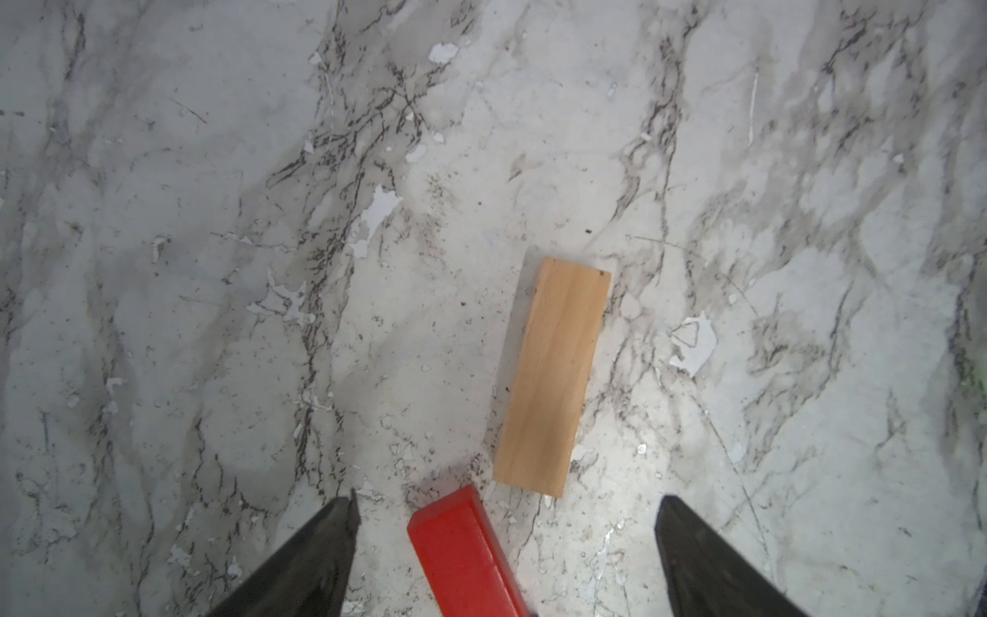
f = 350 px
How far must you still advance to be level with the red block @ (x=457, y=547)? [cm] 2.5 cm
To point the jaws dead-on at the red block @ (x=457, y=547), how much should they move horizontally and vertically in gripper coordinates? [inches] 0.7 in left; 2.2 in down
